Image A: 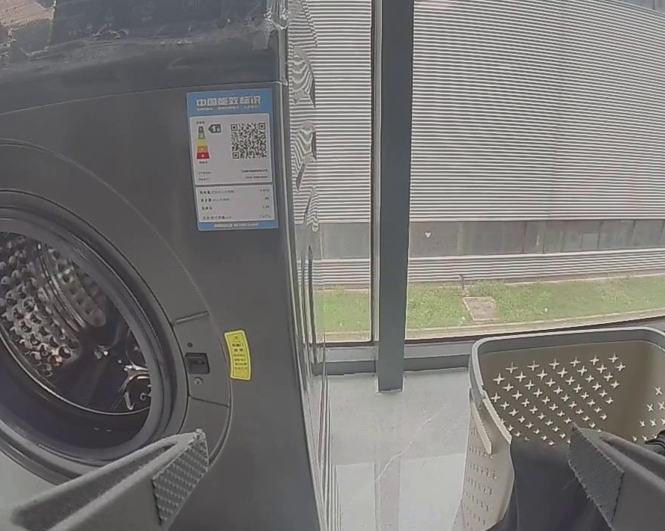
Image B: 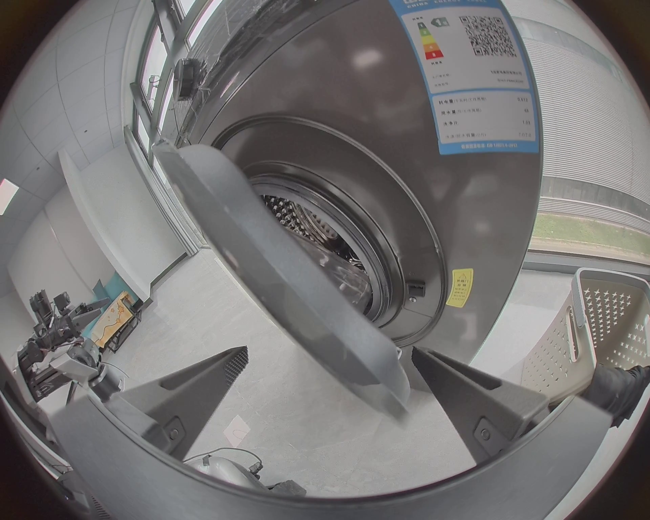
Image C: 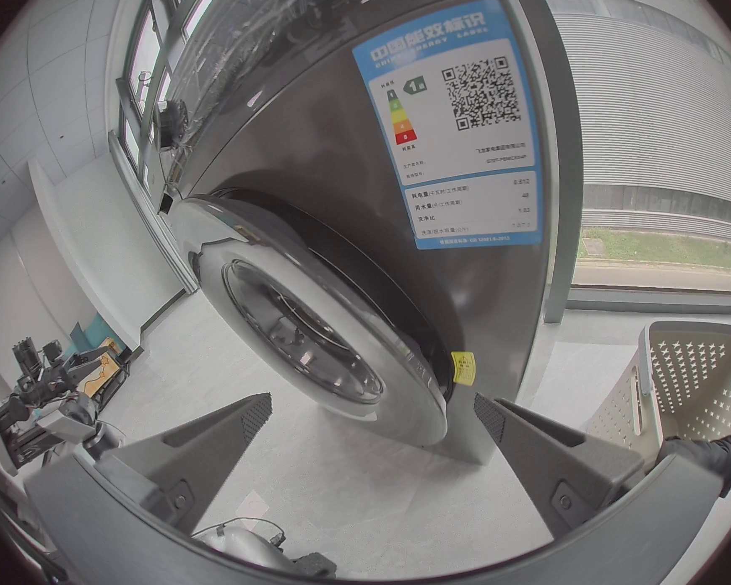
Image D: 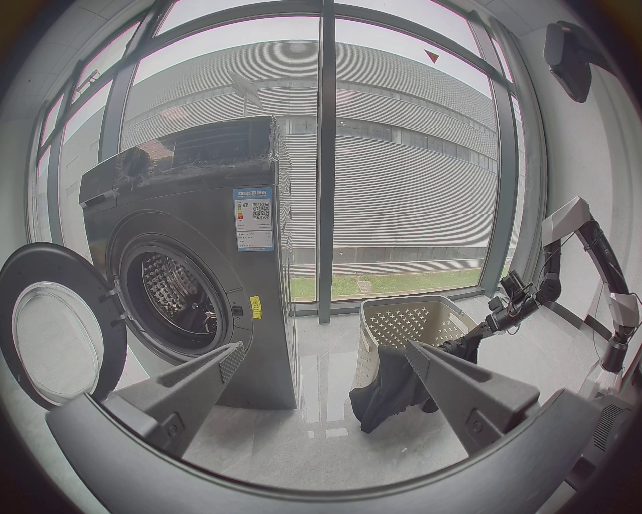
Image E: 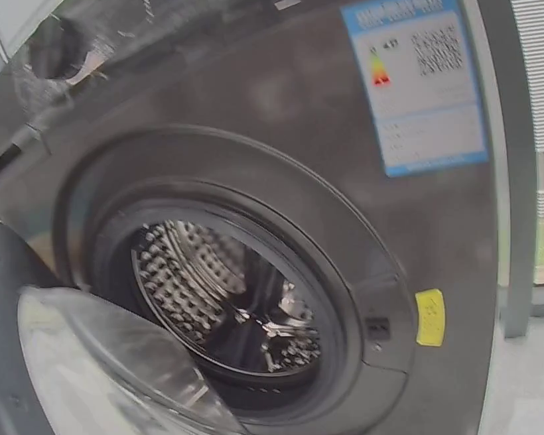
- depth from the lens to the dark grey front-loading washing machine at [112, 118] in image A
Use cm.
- roughly 28 cm
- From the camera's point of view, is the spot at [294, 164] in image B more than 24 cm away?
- no
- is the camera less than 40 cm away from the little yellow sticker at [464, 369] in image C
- yes
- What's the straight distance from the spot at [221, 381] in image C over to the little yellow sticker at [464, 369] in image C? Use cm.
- roughly 130 cm
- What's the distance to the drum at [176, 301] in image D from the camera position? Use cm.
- roughly 41 cm
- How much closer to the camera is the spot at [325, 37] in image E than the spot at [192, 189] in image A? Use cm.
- 9 cm
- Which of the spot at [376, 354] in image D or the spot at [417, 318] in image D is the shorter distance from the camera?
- the spot at [376, 354] in image D
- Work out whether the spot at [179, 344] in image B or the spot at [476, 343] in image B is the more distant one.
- the spot at [179, 344] in image B
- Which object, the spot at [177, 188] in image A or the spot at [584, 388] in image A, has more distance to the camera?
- the spot at [584, 388] in image A
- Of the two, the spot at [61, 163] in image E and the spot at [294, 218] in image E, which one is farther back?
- the spot at [61, 163] in image E
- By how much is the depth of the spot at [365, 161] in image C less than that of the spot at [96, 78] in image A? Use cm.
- 16 cm
